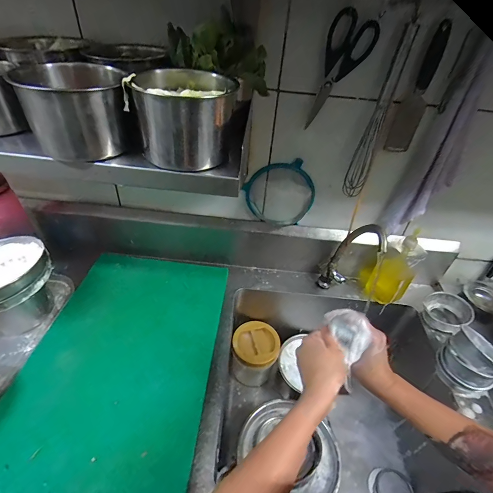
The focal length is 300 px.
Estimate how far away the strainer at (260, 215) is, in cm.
78.1
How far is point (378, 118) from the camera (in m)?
0.61
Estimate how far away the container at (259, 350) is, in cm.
93.6
